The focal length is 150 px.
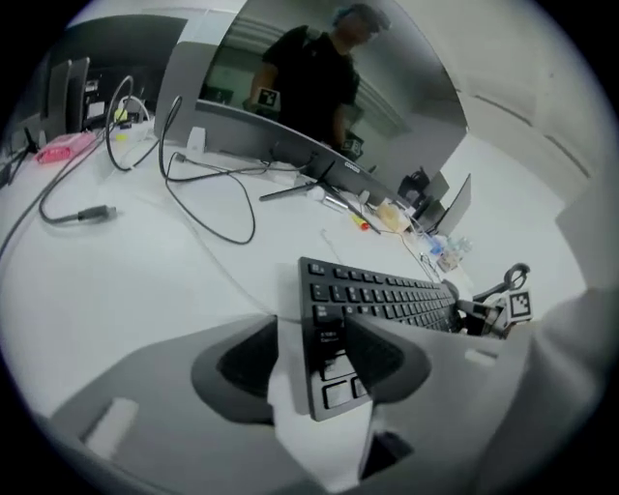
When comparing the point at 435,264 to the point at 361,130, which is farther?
the point at 435,264

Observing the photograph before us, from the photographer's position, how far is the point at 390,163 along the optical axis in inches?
12.45

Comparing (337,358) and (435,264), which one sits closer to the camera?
(337,358)

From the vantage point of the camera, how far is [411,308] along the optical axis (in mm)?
180

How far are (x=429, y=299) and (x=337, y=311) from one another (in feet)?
0.781

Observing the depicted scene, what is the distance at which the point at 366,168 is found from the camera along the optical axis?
0.316 m

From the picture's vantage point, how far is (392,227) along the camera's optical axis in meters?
0.517

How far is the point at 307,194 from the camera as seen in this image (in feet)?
1.123

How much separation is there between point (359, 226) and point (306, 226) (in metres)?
0.174

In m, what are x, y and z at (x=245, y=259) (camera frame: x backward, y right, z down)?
(-0.154, -0.074, 0.016)

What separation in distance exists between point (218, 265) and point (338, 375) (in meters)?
0.153

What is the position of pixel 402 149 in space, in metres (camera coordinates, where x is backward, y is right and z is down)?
(-0.289, 0.228, -0.240)

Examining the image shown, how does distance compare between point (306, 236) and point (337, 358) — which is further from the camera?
point (306, 236)

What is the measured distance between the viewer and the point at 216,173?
22.8 cm

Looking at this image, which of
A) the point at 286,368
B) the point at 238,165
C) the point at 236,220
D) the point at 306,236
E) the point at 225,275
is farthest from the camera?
the point at 238,165

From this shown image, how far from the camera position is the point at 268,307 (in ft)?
0.427

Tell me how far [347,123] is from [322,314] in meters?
0.325

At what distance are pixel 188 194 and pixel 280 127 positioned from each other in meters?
0.192

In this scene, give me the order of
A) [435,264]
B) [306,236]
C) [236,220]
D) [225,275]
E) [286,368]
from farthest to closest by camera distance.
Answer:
[435,264], [306,236], [236,220], [225,275], [286,368]

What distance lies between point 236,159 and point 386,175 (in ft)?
1.271

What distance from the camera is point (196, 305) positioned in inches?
3.94

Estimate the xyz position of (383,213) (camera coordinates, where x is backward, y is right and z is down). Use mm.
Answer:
(-535, 286, -129)

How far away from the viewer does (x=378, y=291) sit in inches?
6.68
